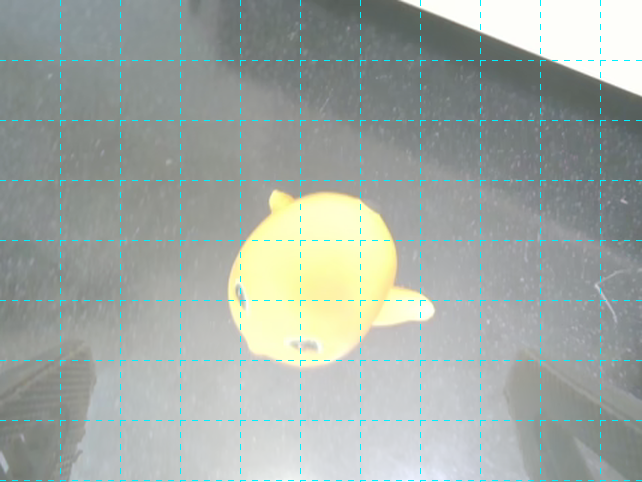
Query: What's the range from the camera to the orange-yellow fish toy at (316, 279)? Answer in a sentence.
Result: I'd say 5.9 inches.
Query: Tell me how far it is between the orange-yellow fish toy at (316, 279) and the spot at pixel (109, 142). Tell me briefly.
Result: approx 9.9 inches
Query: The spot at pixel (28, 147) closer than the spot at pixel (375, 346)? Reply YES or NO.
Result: NO
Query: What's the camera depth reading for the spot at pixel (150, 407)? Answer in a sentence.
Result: I'd estimate 10.4 inches.
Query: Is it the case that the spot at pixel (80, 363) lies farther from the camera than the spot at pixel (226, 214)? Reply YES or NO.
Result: NO
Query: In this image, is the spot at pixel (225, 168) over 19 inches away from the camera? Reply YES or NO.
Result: NO
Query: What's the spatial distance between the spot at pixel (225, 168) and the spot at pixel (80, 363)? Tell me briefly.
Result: Around 9.2 inches.
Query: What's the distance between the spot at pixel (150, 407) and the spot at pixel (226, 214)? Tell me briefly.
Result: ~5.4 inches
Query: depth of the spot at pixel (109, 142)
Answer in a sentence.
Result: The camera is 12.6 inches from the spot at pixel (109, 142).
